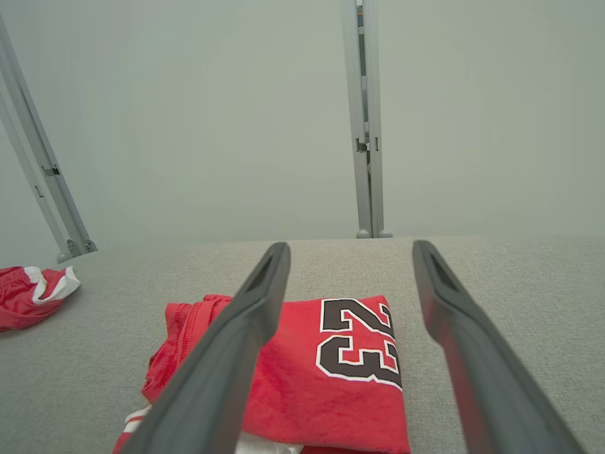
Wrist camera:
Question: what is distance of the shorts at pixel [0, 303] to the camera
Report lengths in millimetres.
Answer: 436

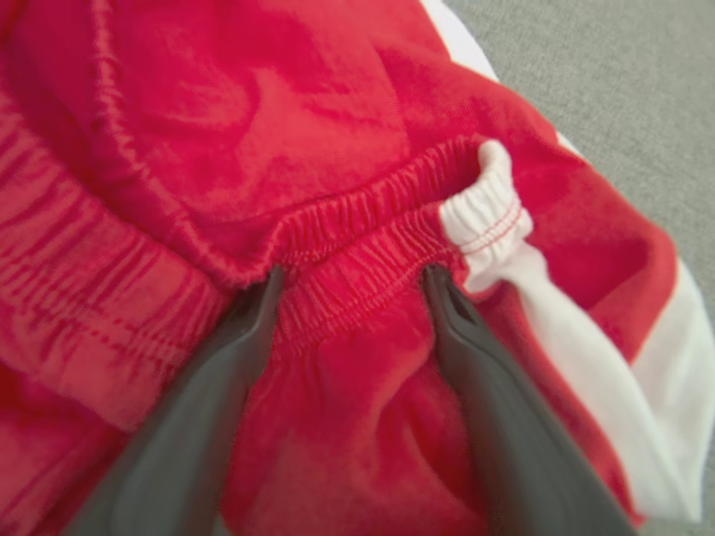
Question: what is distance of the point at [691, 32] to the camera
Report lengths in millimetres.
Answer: 115

